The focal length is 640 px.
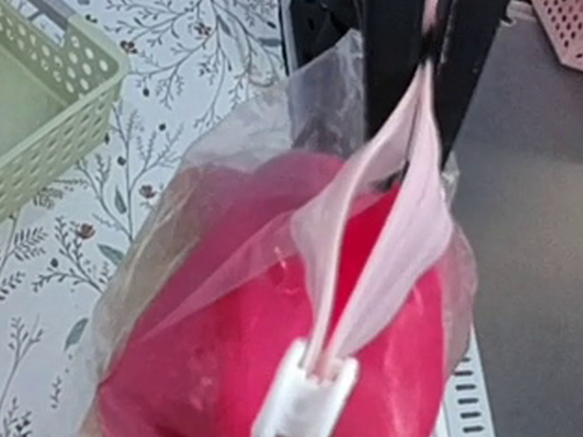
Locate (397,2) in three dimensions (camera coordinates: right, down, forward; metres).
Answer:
(0.016, -0.032, 0.091)

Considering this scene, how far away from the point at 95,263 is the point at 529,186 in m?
0.40

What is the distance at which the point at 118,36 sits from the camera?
517 mm

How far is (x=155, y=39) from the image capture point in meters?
0.53

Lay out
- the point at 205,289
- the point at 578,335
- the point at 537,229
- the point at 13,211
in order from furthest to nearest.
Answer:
1. the point at 537,229
2. the point at 578,335
3. the point at 13,211
4. the point at 205,289

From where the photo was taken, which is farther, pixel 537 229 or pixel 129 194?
pixel 537 229

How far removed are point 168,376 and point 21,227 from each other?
34.2 centimetres

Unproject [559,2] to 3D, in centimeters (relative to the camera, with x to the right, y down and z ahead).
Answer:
(32.9, -25.6, 69.4)

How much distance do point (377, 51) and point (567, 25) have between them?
2.293ft

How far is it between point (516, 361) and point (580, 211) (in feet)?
0.65

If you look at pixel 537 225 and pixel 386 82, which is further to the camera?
pixel 537 225

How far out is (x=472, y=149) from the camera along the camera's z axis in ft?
1.90

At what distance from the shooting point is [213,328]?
0.10 meters

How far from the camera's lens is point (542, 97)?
2.170 ft

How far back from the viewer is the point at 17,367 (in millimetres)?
359

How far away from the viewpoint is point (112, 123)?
0.47 meters

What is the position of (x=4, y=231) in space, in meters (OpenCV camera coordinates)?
(-0.193, 0.012, 0.399)

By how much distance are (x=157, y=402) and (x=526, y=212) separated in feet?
1.70

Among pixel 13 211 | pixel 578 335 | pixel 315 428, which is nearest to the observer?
pixel 315 428

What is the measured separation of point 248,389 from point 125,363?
0.03 metres

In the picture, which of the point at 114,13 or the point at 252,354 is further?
the point at 114,13

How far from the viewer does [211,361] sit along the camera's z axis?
101 mm

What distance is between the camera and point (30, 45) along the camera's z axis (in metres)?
0.44
